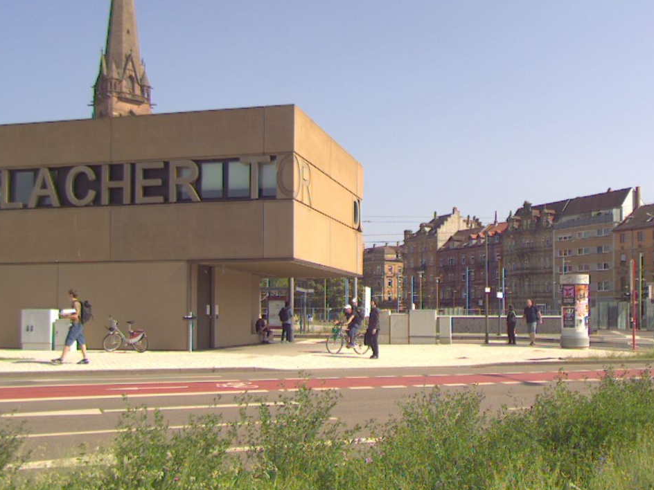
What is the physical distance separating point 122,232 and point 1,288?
490 centimetres

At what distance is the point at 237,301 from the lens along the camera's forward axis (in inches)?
1034

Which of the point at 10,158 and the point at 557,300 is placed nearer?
the point at 10,158

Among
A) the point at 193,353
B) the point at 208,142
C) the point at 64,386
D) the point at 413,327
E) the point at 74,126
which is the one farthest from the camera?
the point at 413,327

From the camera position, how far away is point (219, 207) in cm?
2215

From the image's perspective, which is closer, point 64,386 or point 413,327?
point 64,386

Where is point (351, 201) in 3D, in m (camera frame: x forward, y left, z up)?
(29.51, -1.07, 1.76)

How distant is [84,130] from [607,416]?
71.0ft

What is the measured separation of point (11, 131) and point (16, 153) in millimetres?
754

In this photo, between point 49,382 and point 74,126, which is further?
point 74,126

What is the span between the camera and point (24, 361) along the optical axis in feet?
53.5

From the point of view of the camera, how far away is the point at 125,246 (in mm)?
23053

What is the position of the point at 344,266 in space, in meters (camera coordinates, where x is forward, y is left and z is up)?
(27.72, -0.74, -0.84)

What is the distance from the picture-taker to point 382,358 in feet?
64.1

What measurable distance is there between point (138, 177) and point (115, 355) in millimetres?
6836

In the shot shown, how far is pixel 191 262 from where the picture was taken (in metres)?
22.7

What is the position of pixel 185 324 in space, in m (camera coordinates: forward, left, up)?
(21.89, 4.48, -2.47)

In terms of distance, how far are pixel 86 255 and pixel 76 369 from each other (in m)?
8.36

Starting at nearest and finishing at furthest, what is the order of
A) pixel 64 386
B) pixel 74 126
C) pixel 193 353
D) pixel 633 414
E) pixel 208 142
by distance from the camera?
pixel 633 414
pixel 64 386
pixel 193 353
pixel 208 142
pixel 74 126

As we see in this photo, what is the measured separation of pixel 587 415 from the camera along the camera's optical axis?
5.67 meters

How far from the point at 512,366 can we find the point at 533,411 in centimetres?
1114

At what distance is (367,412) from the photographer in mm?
9439

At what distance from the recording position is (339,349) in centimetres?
2261
